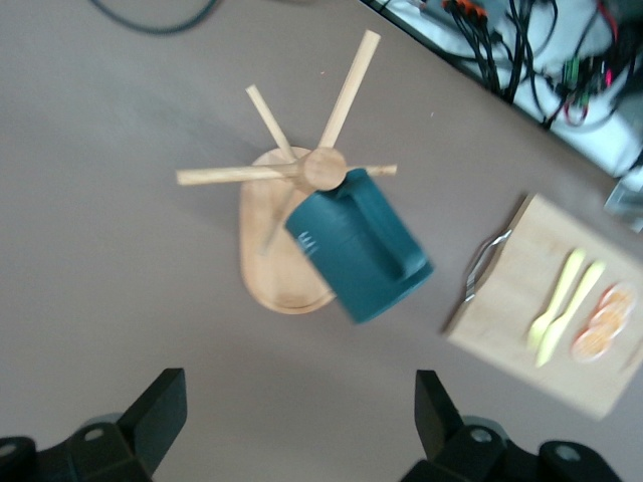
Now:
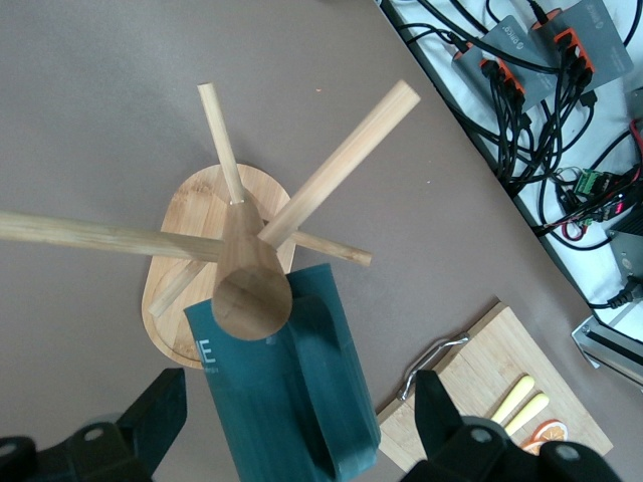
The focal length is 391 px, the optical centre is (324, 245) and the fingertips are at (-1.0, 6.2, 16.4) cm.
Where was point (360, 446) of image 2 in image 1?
[413, 250]
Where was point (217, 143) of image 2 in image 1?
[268, 124]
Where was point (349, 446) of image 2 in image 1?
[406, 249]
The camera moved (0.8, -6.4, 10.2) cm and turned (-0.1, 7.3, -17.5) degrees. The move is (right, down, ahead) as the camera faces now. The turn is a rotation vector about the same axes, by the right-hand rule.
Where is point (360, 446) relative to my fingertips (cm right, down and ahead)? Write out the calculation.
In image 1: (413, 250)
Lens distortion: small
Corrected for the turn = (413, 250) rotated by (0.1, -7.3, 17.5) degrees = (357, 268)
Disparity in y = 268 − 446 = -178 px
Pixels from centre = 268 − 245 = 23 px
Depth = (focal length × move down − pixels from centre × move ahead) / disparity = (391 × (-6.4) − 23 × 10.2) / (-178) = (-2502.4 − 234.6) / (-178) = -2737 / (-178) = 15.4 cm
Right of the camera = (x − centre x) × depth / focal length = (360 − 324) × 15.4 / 391 = 1.4 cm
Down from the camera = (y − centre y) × depth / focal length = (446 − 245) × 15.4 / 391 = 7.9 cm
From the fingertips = (right, down, depth) − fingertips = (1.4, 7.9, 15.4) − (-1.0, 6.2, 16.4) = (2.4, 1.7, -1.0) cm
Between the fingers? maybe
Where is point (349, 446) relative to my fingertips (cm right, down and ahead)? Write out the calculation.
In image 1: (406, 249)
Lens distortion: small
Corrected for the turn = (406, 249) rotated by (0.1, -7.3, 17.5) degrees = (351, 265)
Disparity in y = 265 − 446 = -181 px
Pixels from centre = 265 − 245 = 20 px
Depth = (focal length × move down − pixels from centre × move ahead) / disparity = (391 × (-6.4) − 20 × 10.2) / (-181) = (-2502.4 − 204) / (-181) = -2706.4 / (-181) = 15.0 cm
Right of the camera = (x − centre x) × depth / focal length = (349 − 324) × 15.0 / 391 = 1.0 cm
Down from the camera = (y − centre y) × depth / focal length = (446 − 245) × 15.0 / 391 = 7.7 cm
From the fingertips = (right, down, depth) − fingertips = (1.0, 7.7, 15.0) − (-1.0, 6.2, 16.4) = (2.0, 1.5, -1.4) cm
Between the fingers? maybe
